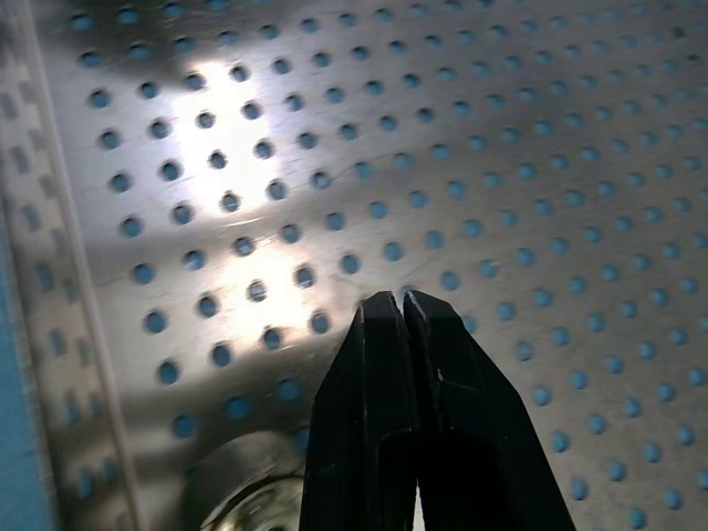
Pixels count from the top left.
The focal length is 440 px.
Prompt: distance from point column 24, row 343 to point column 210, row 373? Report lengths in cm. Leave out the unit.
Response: 5.4

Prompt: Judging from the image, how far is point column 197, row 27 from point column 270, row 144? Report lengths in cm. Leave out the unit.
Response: 5.1

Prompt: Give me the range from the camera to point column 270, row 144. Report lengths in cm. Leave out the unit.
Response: 15.2

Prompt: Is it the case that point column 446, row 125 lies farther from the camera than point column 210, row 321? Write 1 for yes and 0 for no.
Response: 1

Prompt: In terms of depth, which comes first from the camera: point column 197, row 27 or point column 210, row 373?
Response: point column 210, row 373

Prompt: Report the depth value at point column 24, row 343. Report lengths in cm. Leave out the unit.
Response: 12.6

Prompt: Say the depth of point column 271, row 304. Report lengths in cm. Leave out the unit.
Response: 14.0

